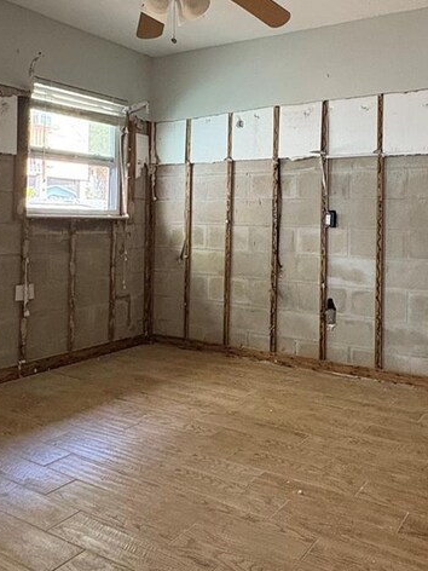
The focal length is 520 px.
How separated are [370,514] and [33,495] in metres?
1.50

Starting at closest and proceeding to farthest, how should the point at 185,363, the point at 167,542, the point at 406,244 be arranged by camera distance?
1. the point at 167,542
2. the point at 406,244
3. the point at 185,363

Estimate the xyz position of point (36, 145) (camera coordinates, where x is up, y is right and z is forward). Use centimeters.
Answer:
(118, -146, 435)

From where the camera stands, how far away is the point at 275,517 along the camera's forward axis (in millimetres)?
2366

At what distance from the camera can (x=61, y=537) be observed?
2.27 metres

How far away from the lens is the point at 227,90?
4842 mm

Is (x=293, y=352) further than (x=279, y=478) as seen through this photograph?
Yes

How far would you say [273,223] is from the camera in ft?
15.4

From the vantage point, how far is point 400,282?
4109mm

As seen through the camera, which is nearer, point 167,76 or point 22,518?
point 22,518

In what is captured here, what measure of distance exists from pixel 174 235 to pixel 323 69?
2177mm

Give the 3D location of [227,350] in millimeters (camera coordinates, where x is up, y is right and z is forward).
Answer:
(-579, 146, 5099)

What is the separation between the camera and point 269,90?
4593 mm

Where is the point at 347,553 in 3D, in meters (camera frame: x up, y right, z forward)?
(-0.99, 0.51, 2.11)

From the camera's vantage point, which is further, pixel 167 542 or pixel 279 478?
pixel 279 478

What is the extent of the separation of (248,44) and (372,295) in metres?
2.58

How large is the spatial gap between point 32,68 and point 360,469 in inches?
148

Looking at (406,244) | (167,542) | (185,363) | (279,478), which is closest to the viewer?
(167,542)

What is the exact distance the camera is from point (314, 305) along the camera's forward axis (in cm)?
455

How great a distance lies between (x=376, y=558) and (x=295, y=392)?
6.39 feet

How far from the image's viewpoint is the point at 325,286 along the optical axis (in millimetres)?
4479

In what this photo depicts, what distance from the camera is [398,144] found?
3.99 meters

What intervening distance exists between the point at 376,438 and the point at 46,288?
9.38 feet
